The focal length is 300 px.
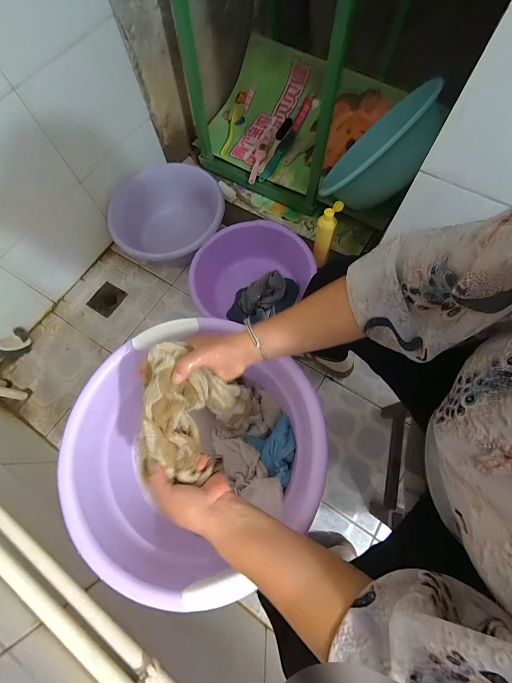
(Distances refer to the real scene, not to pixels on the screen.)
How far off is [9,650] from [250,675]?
0.39 metres

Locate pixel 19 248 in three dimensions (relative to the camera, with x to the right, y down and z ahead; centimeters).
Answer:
(-70.4, -27.7, 89.9)

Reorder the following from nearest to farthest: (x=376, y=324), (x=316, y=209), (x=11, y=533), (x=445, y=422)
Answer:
(x=445, y=422) < (x=376, y=324) < (x=11, y=533) < (x=316, y=209)

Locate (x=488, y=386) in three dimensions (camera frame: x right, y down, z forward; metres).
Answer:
(0.203, 0.039, 0.263)

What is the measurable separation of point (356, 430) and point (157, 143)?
1157 millimetres

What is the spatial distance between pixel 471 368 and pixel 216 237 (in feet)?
2.49

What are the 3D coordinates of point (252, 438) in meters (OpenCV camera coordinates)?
(-0.008, 0.187, 0.579)

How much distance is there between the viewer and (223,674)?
0.51 m

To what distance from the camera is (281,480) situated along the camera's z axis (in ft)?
1.66

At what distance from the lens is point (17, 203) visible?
85.0 cm

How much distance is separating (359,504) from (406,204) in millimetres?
705

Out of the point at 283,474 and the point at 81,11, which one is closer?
the point at 283,474

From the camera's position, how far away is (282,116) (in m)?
1.15

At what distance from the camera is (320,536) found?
749 mm

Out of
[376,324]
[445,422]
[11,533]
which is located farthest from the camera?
[11,533]

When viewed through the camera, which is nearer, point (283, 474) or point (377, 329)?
point (377, 329)

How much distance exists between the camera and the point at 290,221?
106.2cm

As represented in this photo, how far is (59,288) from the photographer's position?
1.02 m

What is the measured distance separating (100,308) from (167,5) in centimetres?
90.4

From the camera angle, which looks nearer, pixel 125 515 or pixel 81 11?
pixel 125 515

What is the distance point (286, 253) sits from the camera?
0.92 m

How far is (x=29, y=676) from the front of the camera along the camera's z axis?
1.074 ft

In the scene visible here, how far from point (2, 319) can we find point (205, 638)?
105.6 cm
